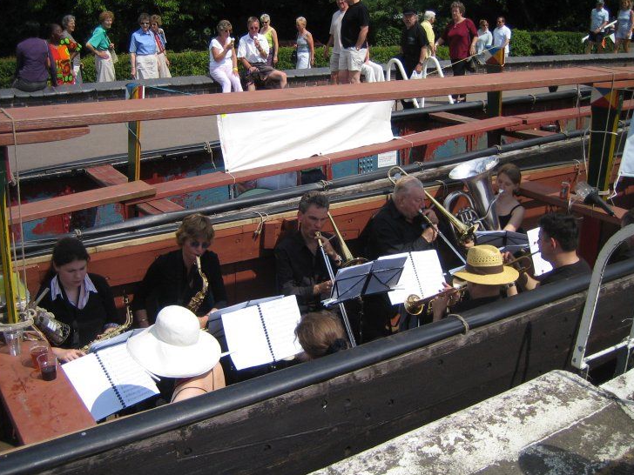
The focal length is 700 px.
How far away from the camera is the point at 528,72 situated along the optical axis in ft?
15.0

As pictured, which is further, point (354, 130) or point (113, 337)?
point (354, 130)

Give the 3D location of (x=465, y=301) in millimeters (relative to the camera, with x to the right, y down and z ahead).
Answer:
(870, 375, 4113)

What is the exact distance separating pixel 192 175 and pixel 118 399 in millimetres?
3552

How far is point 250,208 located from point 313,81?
8.13 meters

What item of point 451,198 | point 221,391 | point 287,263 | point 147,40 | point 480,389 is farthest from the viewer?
point 147,40

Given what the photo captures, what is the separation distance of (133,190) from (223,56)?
23.8ft

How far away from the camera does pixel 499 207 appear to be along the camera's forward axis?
537cm

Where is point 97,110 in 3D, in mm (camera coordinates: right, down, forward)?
(-876, -509, 2796)

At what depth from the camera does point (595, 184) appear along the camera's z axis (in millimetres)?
5407

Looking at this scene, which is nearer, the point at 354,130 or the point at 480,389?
the point at 480,389

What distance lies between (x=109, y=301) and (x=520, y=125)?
468 centimetres

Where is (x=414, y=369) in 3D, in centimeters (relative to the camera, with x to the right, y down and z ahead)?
(42, 58, 307)

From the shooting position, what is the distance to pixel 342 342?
326 centimetres

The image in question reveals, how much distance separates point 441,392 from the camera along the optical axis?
323 cm

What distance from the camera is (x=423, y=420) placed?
3249mm

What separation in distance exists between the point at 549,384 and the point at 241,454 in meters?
1.36

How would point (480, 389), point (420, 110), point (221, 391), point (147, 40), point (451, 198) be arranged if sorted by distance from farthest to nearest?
point (147, 40) → point (420, 110) → point (451, 198) → point (480, 389) → point (221, 391)

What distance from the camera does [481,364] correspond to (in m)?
3.30

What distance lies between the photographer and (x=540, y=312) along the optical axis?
135 inches

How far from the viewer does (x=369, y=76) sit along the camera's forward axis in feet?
33.4

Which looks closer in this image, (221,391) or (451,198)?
(221,391)

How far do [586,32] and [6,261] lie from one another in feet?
92.2
